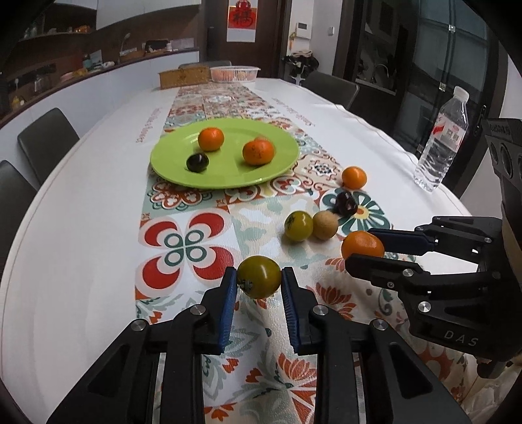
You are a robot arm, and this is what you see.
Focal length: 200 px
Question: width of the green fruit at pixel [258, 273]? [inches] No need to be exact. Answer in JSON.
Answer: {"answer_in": 1}

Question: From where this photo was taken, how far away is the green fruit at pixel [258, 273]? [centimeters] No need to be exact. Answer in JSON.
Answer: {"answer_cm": 11}

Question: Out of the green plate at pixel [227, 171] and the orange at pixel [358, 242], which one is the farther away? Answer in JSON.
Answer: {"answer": "green plate"}

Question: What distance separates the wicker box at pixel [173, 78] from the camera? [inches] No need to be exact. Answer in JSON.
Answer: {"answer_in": 29}

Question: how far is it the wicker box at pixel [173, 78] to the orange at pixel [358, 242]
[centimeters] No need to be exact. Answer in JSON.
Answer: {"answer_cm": 106}

